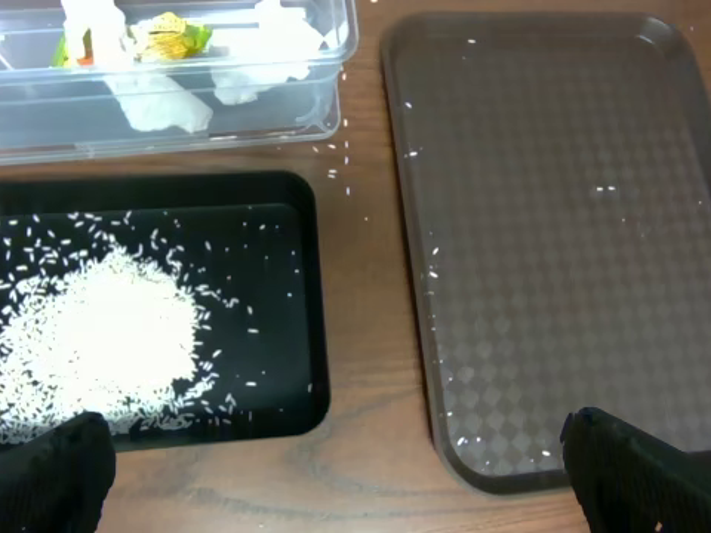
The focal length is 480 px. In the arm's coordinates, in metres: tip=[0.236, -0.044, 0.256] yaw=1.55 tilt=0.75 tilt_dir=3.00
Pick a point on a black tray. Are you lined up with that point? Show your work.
Black tray: at (289, 208)
Where the gripper would land if lowered vertically: (293, 417)
Error right in the image ≈ -0.009 m
Error up in the image ≈ 0.160 m
Image right, in the arm's axes = (cos(yaw), sin(yaw)) = (cos(1.55), sin(1.55)) = (0.021, 1.000)
Image up, in the arm's axes = (-sin(yaw), cos(yaw)) = (-1.000, 0.021)
Move = error right * image right + error up * image up = -0.009 * (0.021, 1.000) + 0.160 * (-1.000, 0.021) = (-0.160, -0.006) m
Target = tip + move = (0.236, -0.044) + (-0.160, -0.006) = (0.076, -0.050) m
Distance to move = sqrt((-0.160)^2 + (-0.006)^2) = 0.160 m
Lined up (within 0.02 m)? 0.160 >= 0.02, so no
